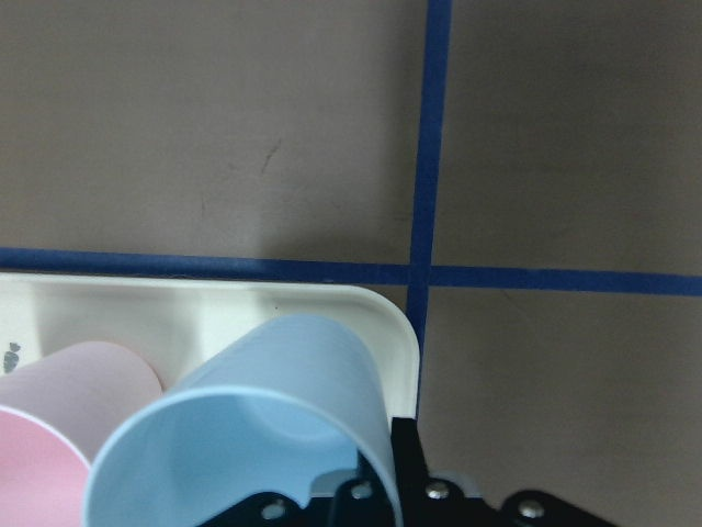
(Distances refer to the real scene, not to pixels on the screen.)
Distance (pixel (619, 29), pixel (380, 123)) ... 107 millimetres
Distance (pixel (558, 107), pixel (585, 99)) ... 12 millimetres
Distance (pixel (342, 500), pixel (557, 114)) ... 183 millimetres
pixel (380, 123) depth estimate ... 221 millimetres
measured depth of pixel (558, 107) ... 219 millimetres
